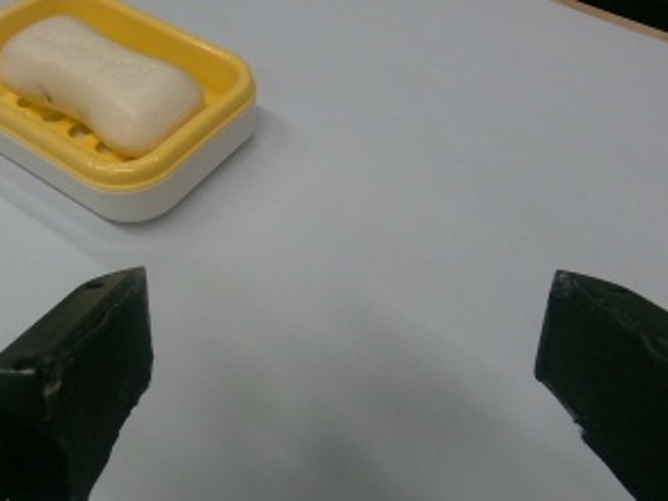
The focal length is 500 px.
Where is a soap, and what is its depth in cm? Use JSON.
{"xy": [110, 85], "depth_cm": 20.5}
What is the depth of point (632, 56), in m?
0.325
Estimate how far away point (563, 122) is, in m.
0.281
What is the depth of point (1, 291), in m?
0.195
